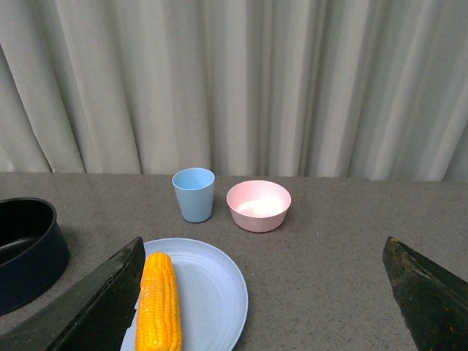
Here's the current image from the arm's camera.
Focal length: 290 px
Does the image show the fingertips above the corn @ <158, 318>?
Yes.
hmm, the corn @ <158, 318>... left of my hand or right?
Easy: left.
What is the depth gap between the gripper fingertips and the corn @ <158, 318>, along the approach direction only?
Roughly 12 cm ahead of the tips.
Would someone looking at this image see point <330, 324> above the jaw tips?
No.
